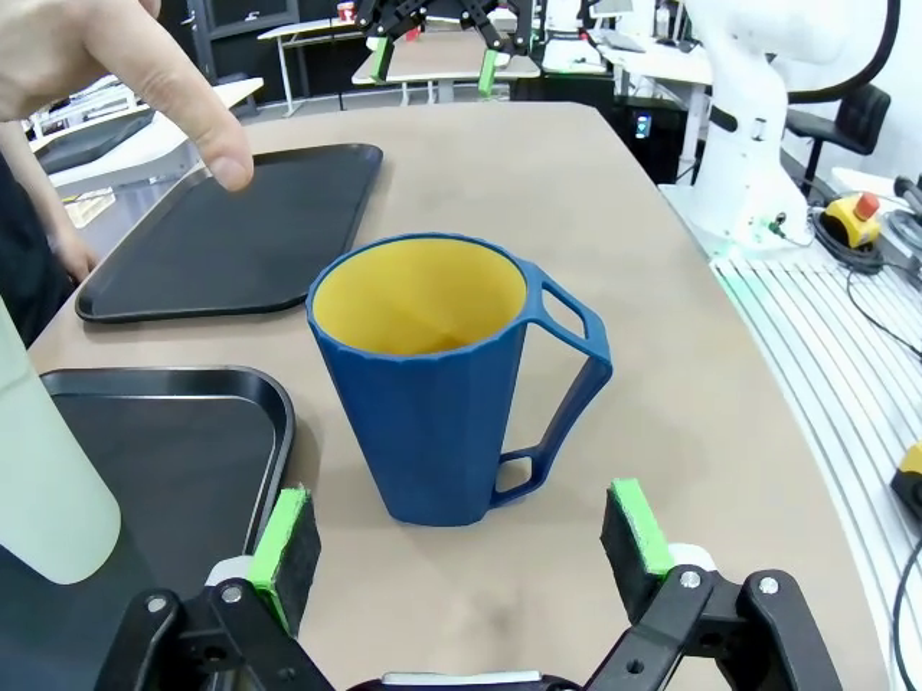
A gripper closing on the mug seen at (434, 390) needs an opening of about 9.9 cm.
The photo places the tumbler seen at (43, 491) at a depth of 17.3 cm.
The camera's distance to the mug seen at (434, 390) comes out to 16.1 cm.
